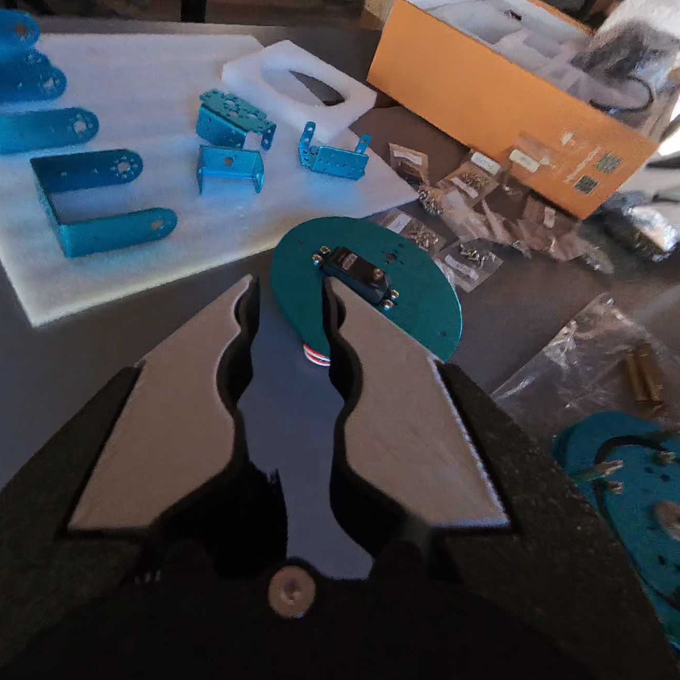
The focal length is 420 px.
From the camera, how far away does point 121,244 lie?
234 mm

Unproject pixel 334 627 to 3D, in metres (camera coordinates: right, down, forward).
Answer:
(-0.001, 0.033, 0.050)

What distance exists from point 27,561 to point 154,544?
17 millimetres

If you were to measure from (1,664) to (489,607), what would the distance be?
57mm

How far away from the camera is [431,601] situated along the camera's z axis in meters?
0.054

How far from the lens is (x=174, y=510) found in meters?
0.063

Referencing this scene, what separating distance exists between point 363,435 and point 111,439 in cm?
4.6

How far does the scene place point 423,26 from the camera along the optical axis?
1.377ft

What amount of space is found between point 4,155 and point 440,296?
0.290 metres

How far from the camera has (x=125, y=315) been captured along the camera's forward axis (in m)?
0.219

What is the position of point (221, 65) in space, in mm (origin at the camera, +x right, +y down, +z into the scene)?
(-117, -269, 387)

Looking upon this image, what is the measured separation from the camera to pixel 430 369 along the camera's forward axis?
96 millimetres

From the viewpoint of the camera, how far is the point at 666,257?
0.466 m

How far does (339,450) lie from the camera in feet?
0.252

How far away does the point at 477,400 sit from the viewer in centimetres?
8.9

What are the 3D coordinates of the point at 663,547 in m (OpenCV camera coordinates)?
(0.159, 0.102, 0.232)
